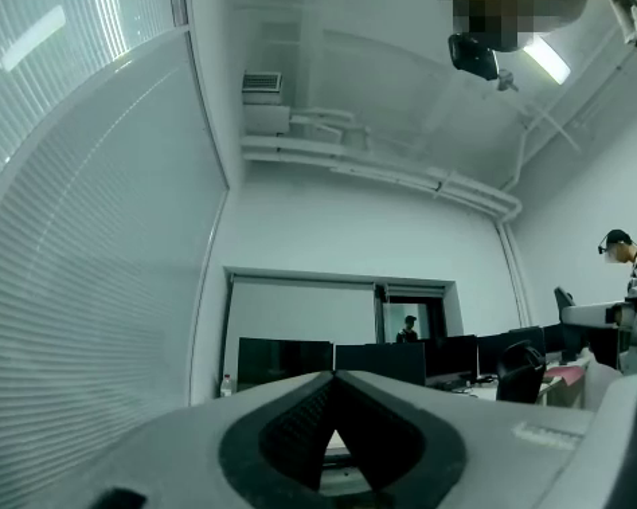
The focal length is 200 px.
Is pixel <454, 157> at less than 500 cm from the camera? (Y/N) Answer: Y.
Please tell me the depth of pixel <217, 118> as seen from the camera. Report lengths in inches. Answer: Approx. 44.6 in.
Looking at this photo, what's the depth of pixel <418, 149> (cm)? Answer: Approx. 223.6 cm.
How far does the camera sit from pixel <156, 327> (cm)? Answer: Approx. 77.4 cm.
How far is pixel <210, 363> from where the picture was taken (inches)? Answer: Approx. 49.8 in.
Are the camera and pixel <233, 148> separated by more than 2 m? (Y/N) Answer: N.
